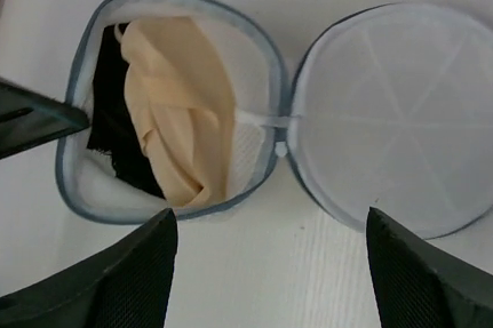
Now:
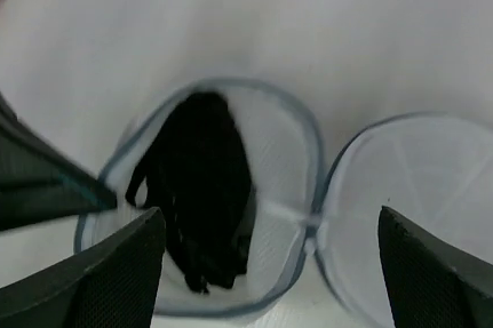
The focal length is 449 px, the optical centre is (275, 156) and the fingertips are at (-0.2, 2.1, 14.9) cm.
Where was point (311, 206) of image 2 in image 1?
[278, 109]
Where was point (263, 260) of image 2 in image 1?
[231, 164]
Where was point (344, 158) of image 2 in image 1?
[310, 58]
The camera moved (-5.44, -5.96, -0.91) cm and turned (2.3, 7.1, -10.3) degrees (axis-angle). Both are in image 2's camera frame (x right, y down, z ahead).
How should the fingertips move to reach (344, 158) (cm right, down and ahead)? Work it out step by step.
In image 1: (310, 58)
Lens distortion: small
With the camera's turn undone = (310, 58) rotated by (-2.3, -7.1, 10.3) degrees = (270, 80)
Shift in y = 80 - 158 = -78 px
Pixels from centre = 80 - 156 = -76 px
Depth = (focal length × move down - pixels from centre × move ahead) / shift = (449 × (-5.96) - (-76) × (-0.91)) / (-78) = (-2676.04 - 69.16) / (-78) = -2745.2 / (-78) = 35.2 cm
Right of the camera = (x - centre x) × depth / focal length = (344 - 275) × 35.2 / 449 = 5.4 cm
Down from the camera = (y - centre y) × depth / focal length = (158 - 156) × 35.2 / 449 = 0.2 cm
From the fingertips = (right, down, depth) - fingertips = (5.4, 0.2, 35.2) - (-0.2, 2.1, 14.9) = (5.6, -1.9, 20.3) cm
If I closed now, would that point be between the fingertips? no
